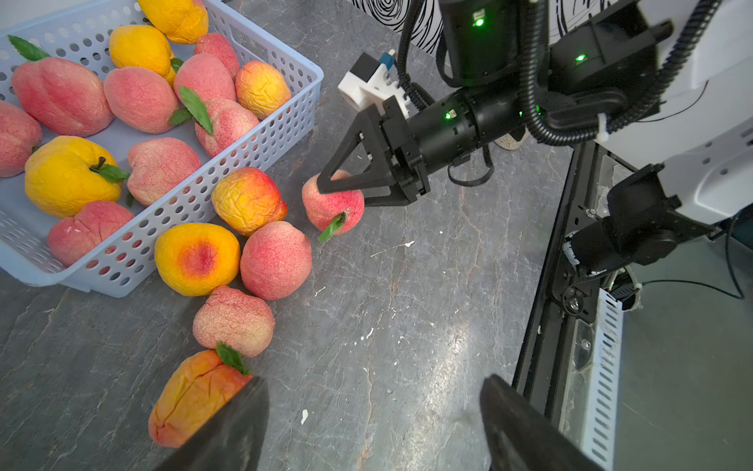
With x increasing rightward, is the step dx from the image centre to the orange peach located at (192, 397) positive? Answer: no
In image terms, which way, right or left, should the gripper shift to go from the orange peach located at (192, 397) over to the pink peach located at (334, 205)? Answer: right
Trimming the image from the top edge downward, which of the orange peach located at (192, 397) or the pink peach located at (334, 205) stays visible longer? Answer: the orange peach
